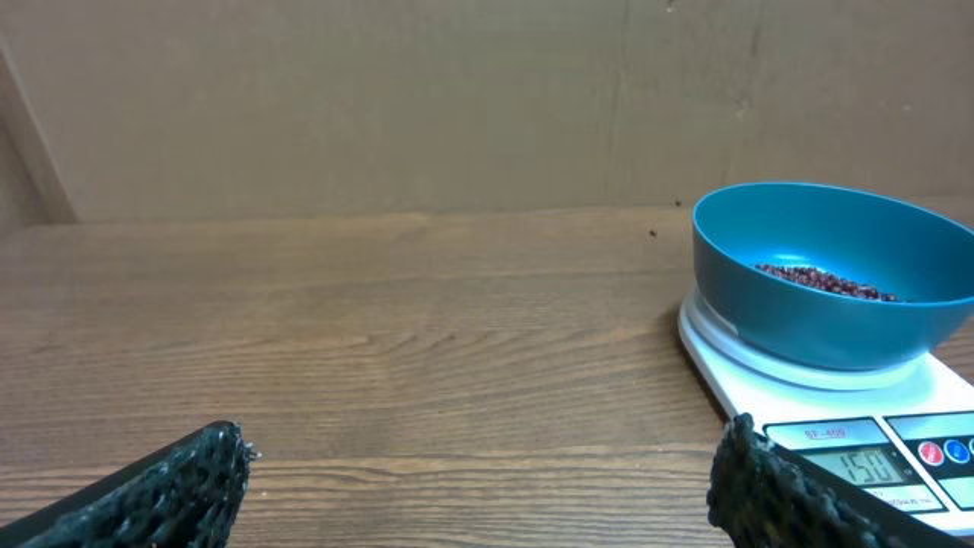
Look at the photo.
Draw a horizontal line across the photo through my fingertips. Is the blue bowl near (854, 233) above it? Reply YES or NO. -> YES
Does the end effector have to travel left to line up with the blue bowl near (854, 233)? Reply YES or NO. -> NO
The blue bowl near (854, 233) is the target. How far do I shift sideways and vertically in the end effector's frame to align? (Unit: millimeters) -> 276mm to the right / 62mm down
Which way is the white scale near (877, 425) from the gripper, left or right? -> right
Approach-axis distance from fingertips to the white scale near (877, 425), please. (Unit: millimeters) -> roughly 145mm
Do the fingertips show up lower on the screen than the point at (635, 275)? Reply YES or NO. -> YES
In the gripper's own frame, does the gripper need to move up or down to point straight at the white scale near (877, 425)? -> down
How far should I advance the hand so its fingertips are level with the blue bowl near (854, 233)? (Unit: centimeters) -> roughly 27.6cm
